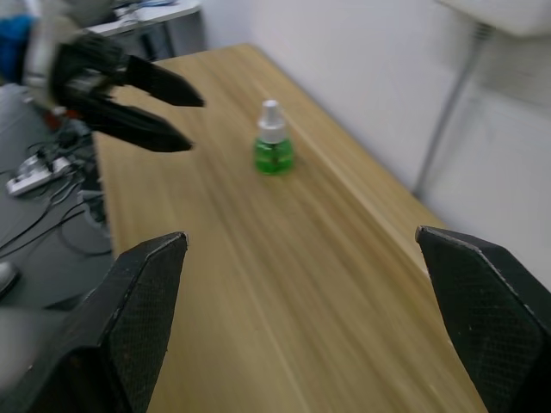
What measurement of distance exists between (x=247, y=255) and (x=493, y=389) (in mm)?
278

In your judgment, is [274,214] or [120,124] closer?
[120,124]

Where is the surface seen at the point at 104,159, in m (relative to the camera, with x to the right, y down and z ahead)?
(-0.228, -0.063, 0.446)

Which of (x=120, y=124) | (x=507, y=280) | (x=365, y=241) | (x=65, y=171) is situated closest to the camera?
(x=507, y=280)

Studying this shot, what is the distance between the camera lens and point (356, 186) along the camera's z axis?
39.2 cm

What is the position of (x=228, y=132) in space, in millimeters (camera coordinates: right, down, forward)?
(-66, -105, 473)

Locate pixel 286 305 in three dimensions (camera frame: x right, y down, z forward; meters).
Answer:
(0.010, 0.088, 0.300)

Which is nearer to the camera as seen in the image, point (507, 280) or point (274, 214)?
point (507, 280)

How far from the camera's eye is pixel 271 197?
15.27 inches

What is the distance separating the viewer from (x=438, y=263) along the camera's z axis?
9.3 centimetres

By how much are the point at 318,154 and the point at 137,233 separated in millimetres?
236

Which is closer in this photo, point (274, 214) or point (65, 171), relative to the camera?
point (274, 214)

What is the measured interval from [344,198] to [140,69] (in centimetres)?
24.4

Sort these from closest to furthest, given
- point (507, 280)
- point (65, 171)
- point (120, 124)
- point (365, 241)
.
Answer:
1. point (507, 280)
2. point (120, 124)
3. point (365, 241)
4. point (65, 171)

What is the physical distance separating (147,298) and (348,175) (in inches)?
13.98

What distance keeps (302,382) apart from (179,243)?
207 mm

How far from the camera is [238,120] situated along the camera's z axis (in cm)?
49.1

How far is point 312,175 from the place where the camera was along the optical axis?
1.340ft

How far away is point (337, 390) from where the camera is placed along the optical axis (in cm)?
25.4

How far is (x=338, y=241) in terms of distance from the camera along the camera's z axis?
1.131ft

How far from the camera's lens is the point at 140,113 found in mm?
252

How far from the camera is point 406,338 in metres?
0.277
